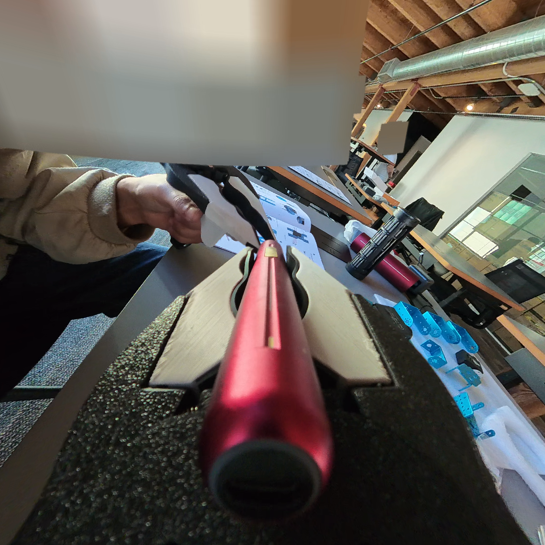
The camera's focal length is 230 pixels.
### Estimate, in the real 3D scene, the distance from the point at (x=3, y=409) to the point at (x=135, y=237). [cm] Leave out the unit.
80.3

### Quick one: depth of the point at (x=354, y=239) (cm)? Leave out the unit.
68.6

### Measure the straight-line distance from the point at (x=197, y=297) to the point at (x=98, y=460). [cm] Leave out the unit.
5.4

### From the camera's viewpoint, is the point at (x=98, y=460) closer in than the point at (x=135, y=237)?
Yes

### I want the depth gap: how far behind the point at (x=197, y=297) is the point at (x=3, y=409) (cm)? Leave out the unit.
55.2

